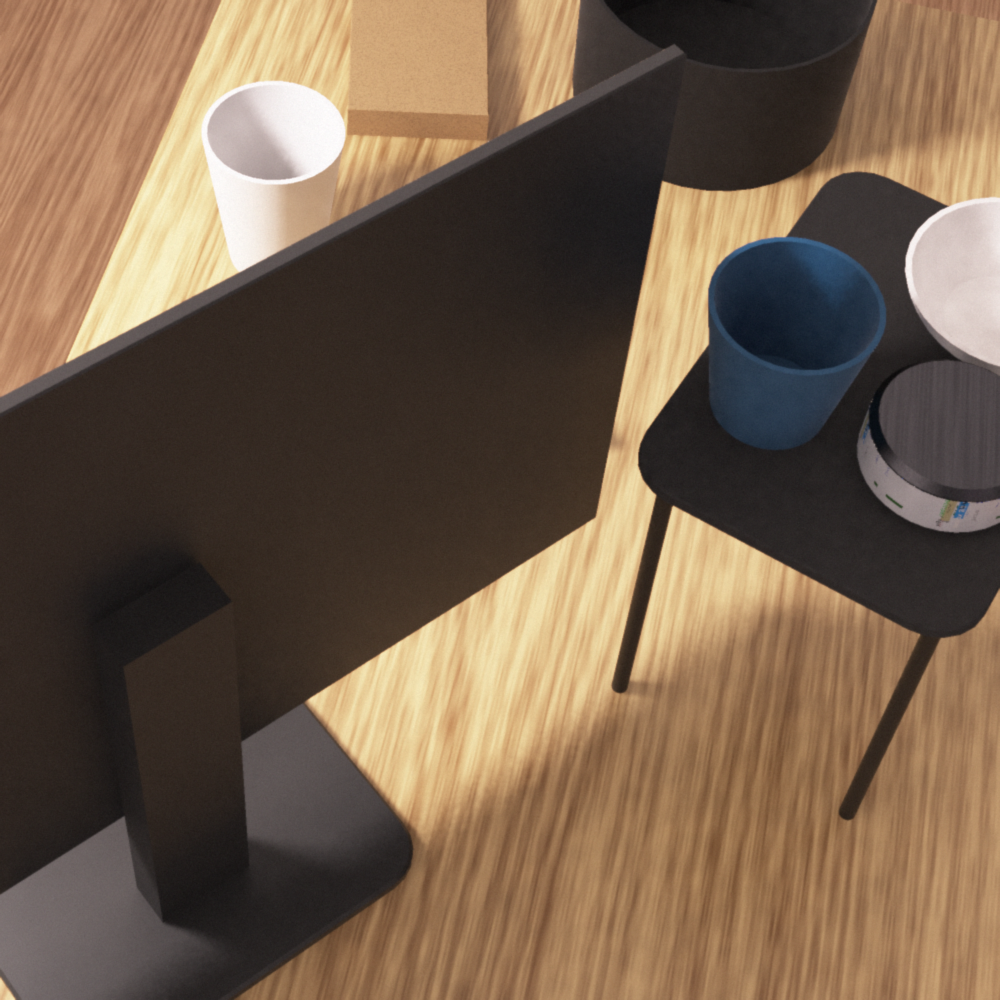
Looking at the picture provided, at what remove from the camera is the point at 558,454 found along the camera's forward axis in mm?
1068

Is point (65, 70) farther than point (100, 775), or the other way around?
point (65, 70)

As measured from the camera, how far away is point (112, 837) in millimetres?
1117

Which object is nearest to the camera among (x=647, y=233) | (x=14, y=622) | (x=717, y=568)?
(x=14, y=622)

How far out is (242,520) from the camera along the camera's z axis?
2.966 feet

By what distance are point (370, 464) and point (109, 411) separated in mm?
186

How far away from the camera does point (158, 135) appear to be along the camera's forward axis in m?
2.68

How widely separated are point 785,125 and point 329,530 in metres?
0.57

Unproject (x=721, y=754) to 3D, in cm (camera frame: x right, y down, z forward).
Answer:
(12.7, 14.6, 118.4)

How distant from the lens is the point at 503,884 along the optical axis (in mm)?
1129

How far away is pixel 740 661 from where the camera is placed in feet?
4.00

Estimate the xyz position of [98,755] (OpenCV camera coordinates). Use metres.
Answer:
(-0.189, 0.120, 0.971)

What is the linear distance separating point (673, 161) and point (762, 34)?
17.0 cm

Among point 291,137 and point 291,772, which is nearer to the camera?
point 291,772

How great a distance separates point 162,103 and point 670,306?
1.50 meters

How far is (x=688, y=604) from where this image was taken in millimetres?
1240

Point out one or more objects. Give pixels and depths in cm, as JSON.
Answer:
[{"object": "can", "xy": [935, 445], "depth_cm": 98.2}]

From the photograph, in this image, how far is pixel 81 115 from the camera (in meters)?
2.69
